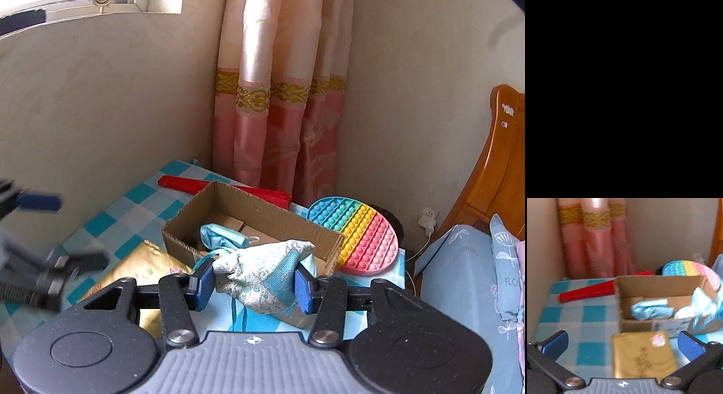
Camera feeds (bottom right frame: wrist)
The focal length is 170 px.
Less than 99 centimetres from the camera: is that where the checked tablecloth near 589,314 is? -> yes
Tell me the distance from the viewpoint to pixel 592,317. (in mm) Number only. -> 391
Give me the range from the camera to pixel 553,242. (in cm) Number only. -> 49.6
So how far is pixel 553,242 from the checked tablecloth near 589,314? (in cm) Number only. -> 28.4
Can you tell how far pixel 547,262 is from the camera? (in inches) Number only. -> 17.9
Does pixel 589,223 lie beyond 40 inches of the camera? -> no
